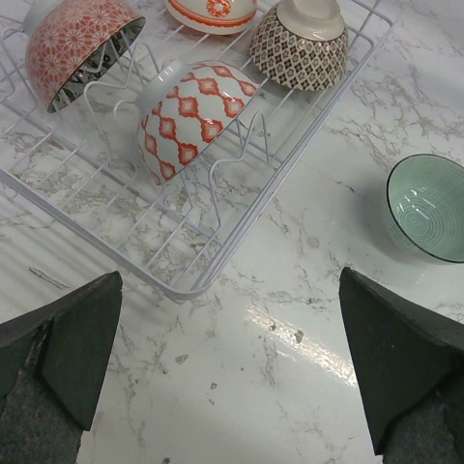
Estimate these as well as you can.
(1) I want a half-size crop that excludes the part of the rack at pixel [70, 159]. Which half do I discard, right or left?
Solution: left
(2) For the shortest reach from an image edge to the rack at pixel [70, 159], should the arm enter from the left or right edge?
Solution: left
